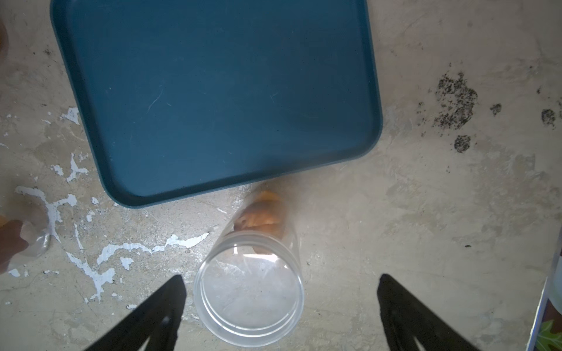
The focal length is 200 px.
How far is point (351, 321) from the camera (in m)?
0.248
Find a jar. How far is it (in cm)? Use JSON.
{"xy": [249, 303], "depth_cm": 11.7}
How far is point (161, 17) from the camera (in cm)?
20.3
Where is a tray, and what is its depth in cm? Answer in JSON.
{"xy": [212, 91], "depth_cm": 21.2}
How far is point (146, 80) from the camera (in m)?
0.211
